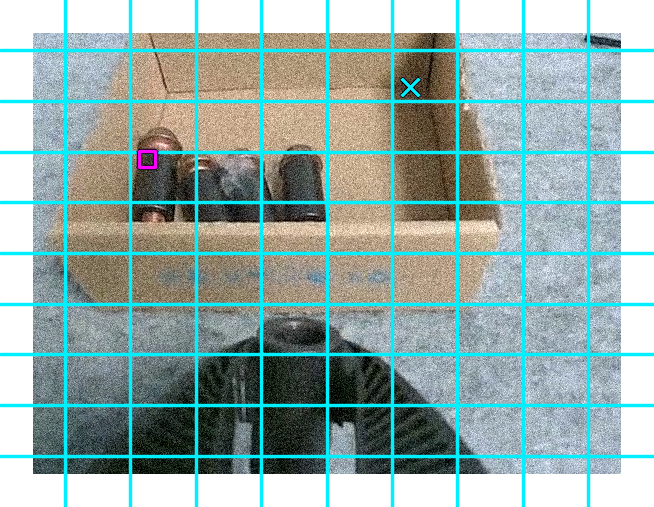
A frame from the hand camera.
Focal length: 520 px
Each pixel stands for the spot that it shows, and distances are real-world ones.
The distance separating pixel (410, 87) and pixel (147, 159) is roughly 14.8 centimetres.
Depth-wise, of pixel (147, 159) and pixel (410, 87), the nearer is pixel (147, 159).
